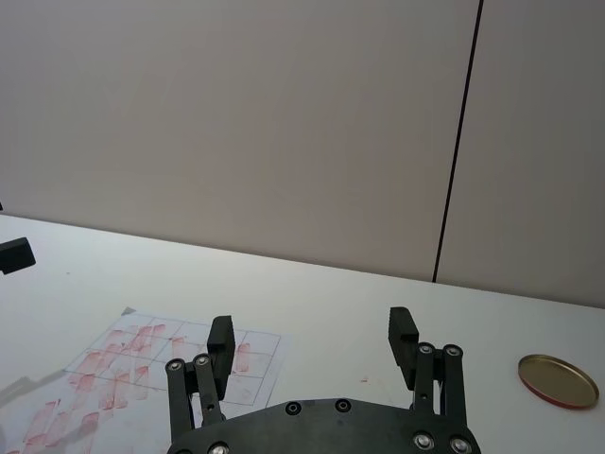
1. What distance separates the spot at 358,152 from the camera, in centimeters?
50.8 cm
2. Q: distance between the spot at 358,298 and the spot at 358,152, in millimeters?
197 mm
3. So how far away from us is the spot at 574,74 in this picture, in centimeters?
40.8 cm
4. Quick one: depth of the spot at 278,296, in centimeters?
50.1 cm
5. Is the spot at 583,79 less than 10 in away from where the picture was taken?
no
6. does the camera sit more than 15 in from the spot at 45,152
yes
